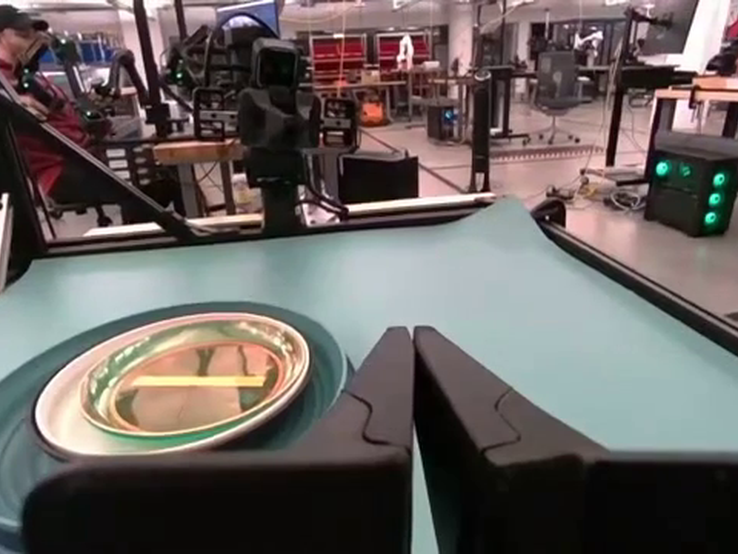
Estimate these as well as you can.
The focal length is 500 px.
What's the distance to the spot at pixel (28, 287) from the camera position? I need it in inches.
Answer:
24.4 in from the camera.
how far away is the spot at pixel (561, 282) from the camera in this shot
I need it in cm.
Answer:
Roughly 56.5 cm from the viewpoint.
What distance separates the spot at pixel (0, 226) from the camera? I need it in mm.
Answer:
I'd say 649 mm.
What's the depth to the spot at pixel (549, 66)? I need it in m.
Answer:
4.730 m from the camera.
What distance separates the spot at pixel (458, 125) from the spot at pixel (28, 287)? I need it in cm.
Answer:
Approximately 475.3 cm.
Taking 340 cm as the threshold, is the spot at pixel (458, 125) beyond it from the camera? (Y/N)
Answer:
Y
